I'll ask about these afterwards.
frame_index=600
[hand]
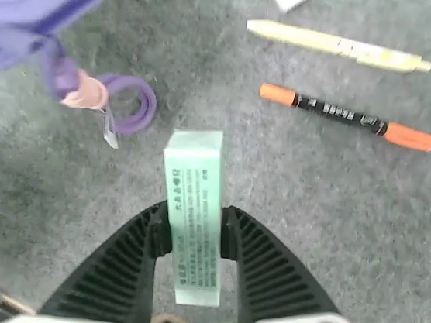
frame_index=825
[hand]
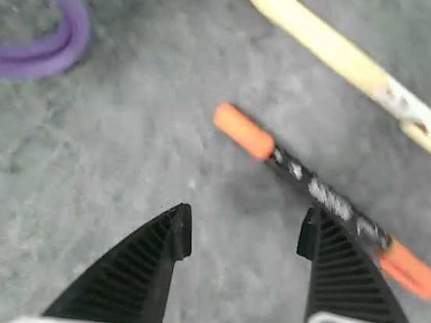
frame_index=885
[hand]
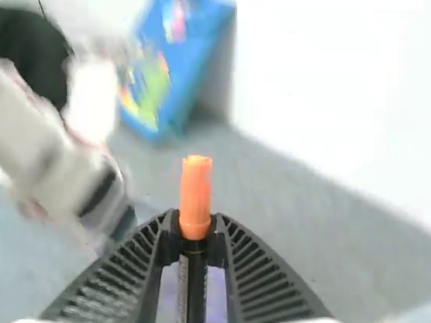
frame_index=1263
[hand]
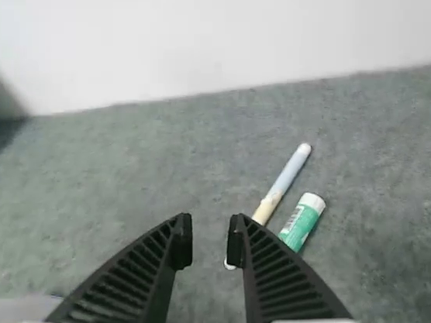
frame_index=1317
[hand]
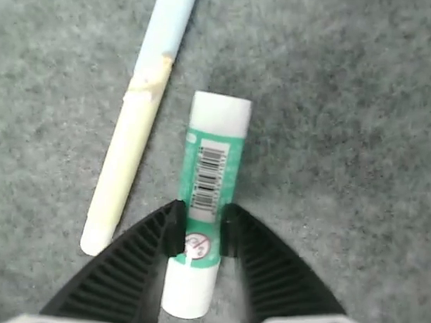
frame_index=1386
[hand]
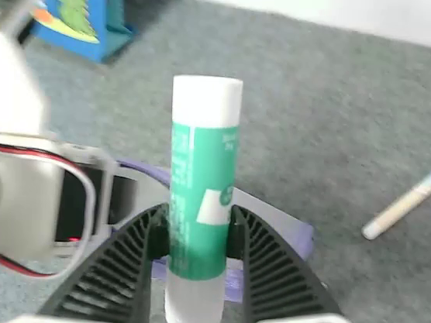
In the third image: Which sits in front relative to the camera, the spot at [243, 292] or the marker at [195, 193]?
the spot at [243, 292]

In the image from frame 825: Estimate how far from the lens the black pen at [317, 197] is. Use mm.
approximately 156 millimetres

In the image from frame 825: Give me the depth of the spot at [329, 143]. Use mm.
approximately 160 millimetres

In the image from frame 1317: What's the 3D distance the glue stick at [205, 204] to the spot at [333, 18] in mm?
approximately 78 millimetres

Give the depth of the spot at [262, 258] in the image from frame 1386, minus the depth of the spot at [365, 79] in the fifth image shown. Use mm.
-21 millimetres

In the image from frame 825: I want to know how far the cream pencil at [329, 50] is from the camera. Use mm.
approximately 142 millimetres

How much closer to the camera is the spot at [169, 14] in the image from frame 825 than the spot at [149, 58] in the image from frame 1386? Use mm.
404 millimetres

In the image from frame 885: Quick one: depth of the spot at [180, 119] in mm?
approximately 645 millimetres

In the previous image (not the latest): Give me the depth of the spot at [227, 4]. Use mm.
approximately 123 millimetres

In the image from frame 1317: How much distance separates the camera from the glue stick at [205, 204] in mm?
approximately 119 millimetres

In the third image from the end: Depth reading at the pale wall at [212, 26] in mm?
approximately 404 millimetres

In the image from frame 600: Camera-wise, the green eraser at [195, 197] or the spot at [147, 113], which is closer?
the green eraser at [195, 197]

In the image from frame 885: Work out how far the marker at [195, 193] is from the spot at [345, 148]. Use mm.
approximately 473 millimetres

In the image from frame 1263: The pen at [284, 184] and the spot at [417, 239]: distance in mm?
approximately 115 millimetres

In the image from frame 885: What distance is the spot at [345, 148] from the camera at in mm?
approximately 542 millimetres

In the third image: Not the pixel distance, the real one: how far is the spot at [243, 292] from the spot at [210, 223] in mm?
approximately 40 millimetres

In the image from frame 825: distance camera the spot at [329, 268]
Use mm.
approximately 96 millimetres

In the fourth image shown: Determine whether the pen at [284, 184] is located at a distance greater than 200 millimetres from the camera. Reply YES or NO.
YES

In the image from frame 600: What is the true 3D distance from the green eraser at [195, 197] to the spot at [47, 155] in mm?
approximately 199 millimetres

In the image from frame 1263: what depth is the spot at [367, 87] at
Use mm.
approximately 388 millimetres

